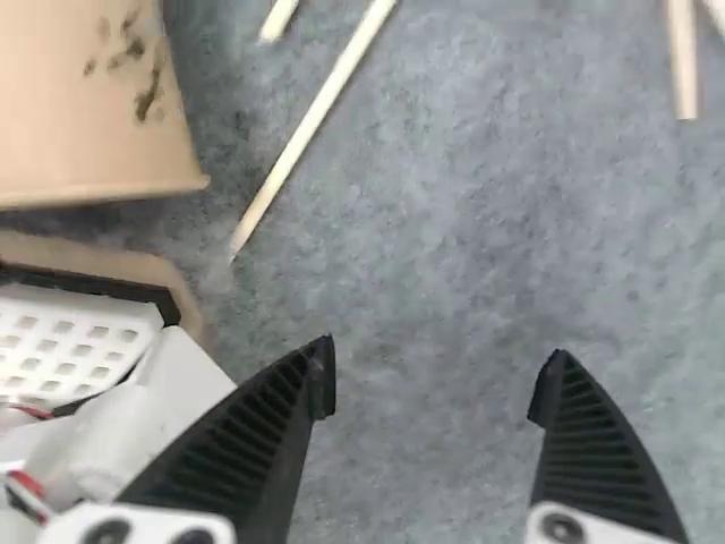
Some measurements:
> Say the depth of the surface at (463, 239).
around 21.0 centimetres
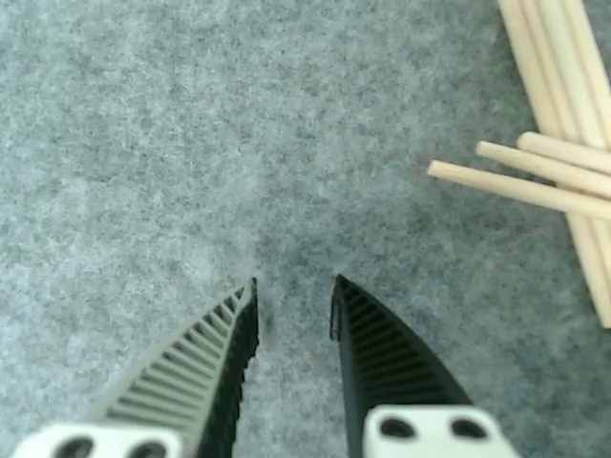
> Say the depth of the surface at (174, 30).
around 14.2 centimetres
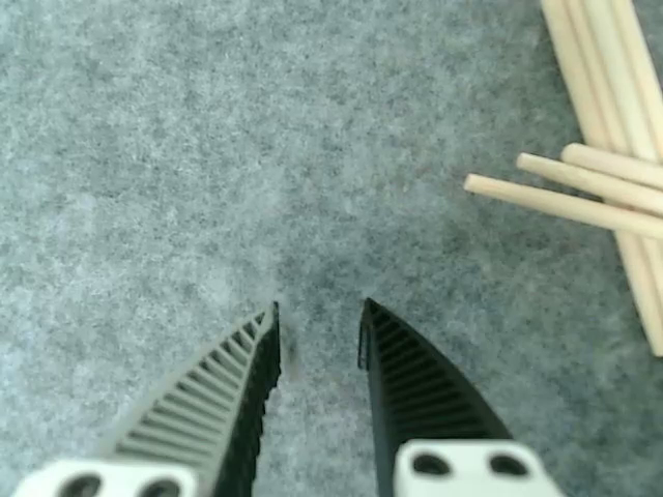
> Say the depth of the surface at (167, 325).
around 14.4 centimetres
